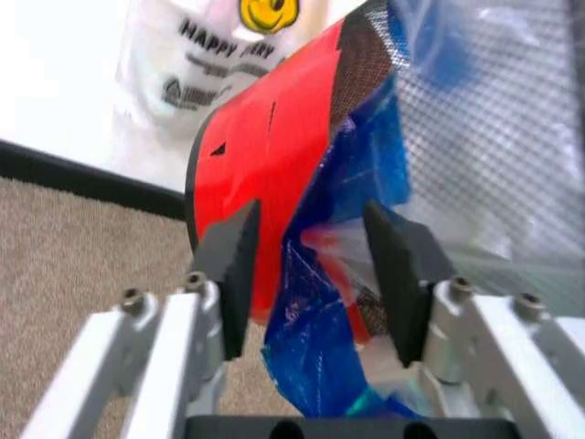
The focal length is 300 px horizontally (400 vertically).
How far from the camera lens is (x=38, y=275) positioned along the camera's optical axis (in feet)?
1.305

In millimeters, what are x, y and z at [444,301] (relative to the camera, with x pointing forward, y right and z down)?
(83, 44, 17)

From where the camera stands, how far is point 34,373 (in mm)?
349

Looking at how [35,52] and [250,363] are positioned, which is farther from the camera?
[250,363]

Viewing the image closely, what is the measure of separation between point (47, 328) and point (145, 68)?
280mm

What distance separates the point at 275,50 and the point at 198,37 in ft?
0.410

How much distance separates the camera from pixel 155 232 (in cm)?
53.8

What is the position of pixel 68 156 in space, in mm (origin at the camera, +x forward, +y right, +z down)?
(447, -342, -75)

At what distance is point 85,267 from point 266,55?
0.362 metres

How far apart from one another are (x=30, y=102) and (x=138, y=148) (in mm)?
135

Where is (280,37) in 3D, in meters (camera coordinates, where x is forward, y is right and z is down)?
(0.432, -0.016, -0.202)

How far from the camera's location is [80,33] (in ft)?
1.185

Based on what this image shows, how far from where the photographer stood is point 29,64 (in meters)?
0.365

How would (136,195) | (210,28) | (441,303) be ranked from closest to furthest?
1. (441,303)
2. (210,28)
3. (136,195)

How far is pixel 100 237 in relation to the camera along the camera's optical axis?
47.2 cm

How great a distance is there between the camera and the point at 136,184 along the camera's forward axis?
509 mm

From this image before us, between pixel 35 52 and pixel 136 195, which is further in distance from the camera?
pixel 136 195

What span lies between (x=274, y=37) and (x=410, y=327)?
1.338ft

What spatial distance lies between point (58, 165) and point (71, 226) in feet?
0.235

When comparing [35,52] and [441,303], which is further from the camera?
[35,52]

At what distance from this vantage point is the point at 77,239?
1.478 ft

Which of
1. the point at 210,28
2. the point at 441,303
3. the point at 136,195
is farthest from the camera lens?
the point at 136,195

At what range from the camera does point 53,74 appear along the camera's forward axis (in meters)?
0.379
